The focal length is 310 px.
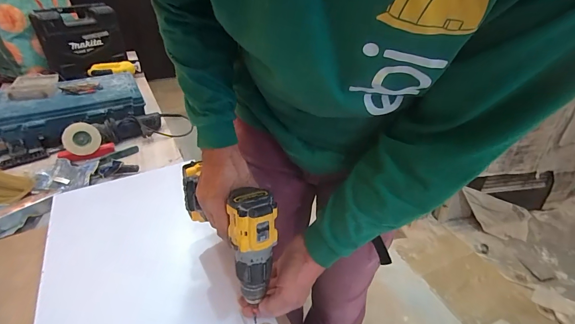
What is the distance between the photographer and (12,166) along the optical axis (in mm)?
930

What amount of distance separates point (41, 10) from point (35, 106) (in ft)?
2.280

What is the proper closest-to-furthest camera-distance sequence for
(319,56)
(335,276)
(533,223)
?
1. (319,56)
2. (335,276)
3. (533,223)

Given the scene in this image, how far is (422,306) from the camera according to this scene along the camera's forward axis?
116.2cm

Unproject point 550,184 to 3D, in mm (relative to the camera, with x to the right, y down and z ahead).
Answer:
(1310, 114, 1530)

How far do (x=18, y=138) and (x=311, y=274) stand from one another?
41.31 inches

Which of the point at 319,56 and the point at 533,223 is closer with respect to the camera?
the point at 319,56

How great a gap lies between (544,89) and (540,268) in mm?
1525

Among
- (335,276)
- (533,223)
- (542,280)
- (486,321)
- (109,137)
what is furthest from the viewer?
(533,223)

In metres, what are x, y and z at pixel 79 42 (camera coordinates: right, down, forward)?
(-0.990, -0.571, 1.464)

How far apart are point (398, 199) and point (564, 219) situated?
5.965 ft

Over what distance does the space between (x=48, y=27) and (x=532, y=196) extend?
246.9cm

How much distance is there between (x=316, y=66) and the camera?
274 millimetres

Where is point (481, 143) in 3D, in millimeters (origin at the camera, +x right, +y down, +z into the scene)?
(173, -17, 274)

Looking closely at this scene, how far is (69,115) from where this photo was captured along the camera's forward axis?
1.037 meters

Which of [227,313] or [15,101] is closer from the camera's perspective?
[227,313]

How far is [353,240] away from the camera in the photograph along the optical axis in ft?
1.368

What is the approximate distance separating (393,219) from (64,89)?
1.256 metres

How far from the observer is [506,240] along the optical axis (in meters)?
1.477

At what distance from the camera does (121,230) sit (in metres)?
0.748

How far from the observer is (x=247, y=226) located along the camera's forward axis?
0.394 m

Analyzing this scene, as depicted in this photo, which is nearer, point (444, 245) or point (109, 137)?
point (109, 137)

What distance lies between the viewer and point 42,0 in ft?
4.693
